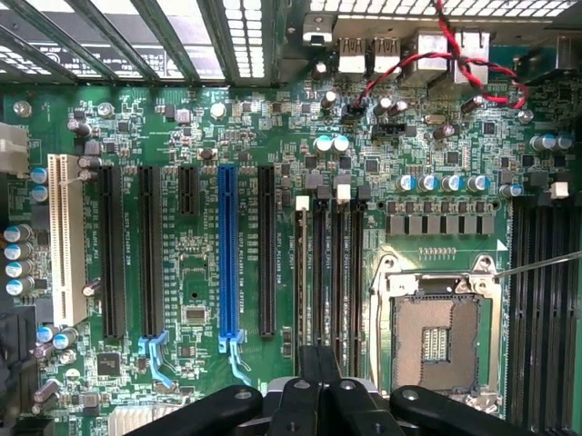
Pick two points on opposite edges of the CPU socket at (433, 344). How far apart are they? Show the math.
True size ≈ 5.0 cm
Edges: (392, 345), (477, 344)
Size in the image = √((477 - 392)² + (345 - 344)²) = 85 px
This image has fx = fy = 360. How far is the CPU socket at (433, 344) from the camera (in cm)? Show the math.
Depth = focal length × true size / size in the image = 360 × 5.0 / 85 = 21.2 cm
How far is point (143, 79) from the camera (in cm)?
18.4
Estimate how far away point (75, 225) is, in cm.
18.1
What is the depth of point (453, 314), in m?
0.203
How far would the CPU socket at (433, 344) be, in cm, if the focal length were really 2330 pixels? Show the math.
Depth = focal length × true size / size in the image = 2330 × 5.0 / 85 = 137.1 cm
